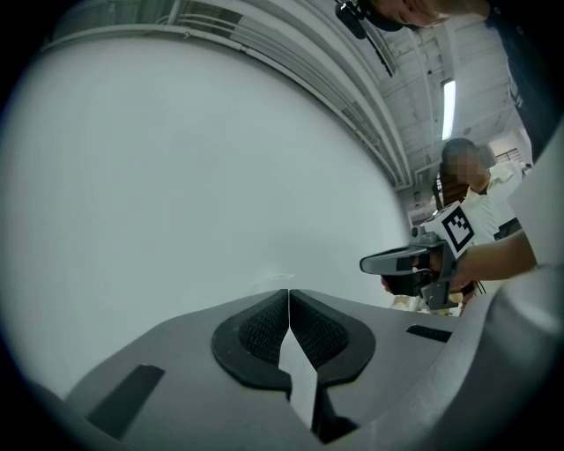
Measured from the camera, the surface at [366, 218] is 84 centimetres away.
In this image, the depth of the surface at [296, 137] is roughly 57 centimetres.
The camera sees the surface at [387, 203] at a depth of 156 centimetres.
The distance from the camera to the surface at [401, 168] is 205 centimetres.
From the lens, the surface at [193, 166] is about 27 centimetres away.
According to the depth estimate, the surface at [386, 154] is 178 centimetres from the camera.
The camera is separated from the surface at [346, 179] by 80 centimetres.
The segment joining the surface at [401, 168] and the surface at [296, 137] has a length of 285 centimetres.
